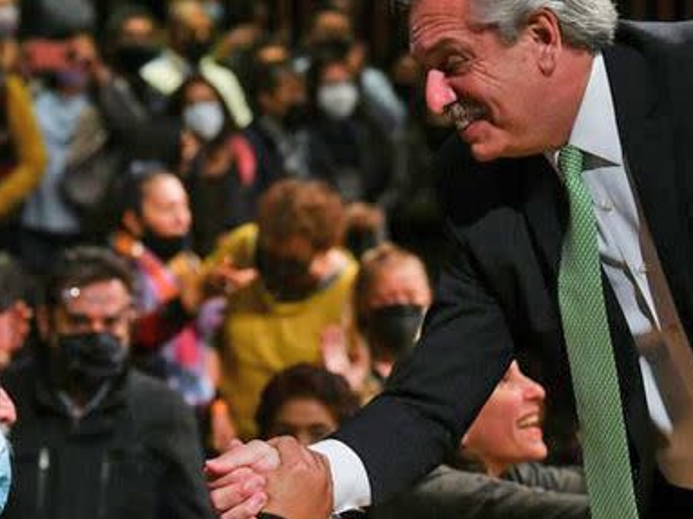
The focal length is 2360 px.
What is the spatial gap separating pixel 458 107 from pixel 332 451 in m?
0.45

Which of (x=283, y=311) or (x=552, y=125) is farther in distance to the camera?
(x=283, y=311)

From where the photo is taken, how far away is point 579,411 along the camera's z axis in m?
2.93

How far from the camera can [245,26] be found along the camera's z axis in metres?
10.3

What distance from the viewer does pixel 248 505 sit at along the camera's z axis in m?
2.73

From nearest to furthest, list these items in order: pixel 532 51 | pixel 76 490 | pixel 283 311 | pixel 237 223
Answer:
pixel 532 51, pixel 76 490, pixel 283 311, pixel 237 223

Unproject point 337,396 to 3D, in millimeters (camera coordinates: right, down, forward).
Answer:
(-17, 257, 4418)

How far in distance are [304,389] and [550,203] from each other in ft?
5.18

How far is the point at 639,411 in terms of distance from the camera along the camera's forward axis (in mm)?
2880

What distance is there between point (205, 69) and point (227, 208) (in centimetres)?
135

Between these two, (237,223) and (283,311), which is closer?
(283,311)

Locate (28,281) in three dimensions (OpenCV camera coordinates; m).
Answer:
(-0.86, 0.06, 6.37)

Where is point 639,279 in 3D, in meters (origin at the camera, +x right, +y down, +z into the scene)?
(0.35, 0.02, 2.83)

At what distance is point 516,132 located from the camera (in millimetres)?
2780

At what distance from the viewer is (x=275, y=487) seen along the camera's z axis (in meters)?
2.76

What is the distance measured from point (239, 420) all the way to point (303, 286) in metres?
0.38

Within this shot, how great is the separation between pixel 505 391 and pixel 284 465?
0.92 metres

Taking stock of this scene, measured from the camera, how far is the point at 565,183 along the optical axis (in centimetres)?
284

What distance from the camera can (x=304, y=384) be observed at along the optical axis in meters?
4.43

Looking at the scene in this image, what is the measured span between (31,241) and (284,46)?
2.17 metres

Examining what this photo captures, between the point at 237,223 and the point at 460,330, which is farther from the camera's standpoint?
the point at 237,223

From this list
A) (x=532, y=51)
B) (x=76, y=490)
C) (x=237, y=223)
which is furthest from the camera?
(x=237, y=223)

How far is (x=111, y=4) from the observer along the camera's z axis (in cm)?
1136
